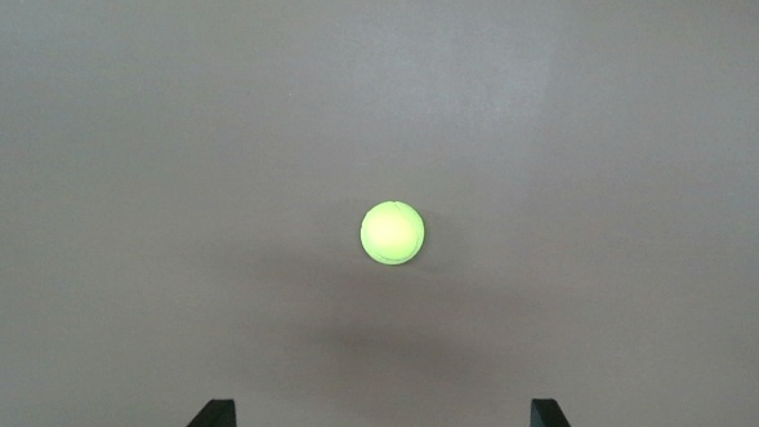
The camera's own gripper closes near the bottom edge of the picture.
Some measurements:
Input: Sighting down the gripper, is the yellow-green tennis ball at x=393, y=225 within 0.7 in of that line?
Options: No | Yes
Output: No
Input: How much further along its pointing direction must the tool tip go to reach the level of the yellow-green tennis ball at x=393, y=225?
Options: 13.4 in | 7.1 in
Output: 13.4 in
